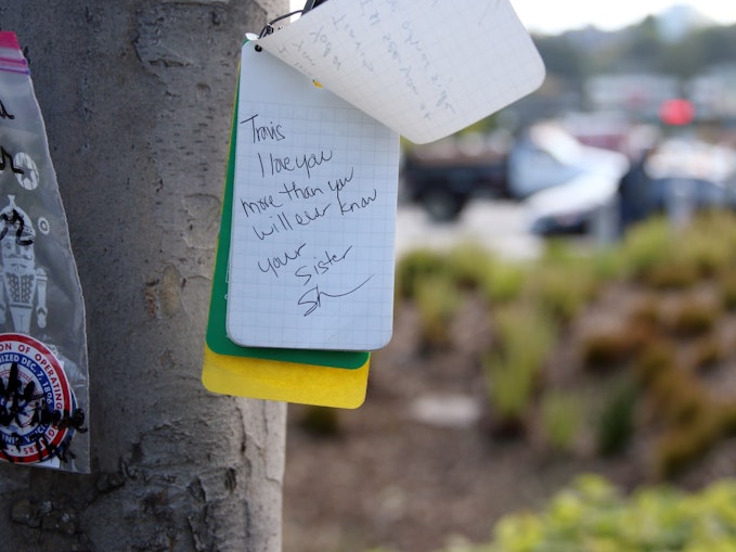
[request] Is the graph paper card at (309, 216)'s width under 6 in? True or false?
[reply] True
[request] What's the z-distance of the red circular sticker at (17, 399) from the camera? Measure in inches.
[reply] 24.8 in
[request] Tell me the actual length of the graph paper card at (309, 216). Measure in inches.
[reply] 4.6 in
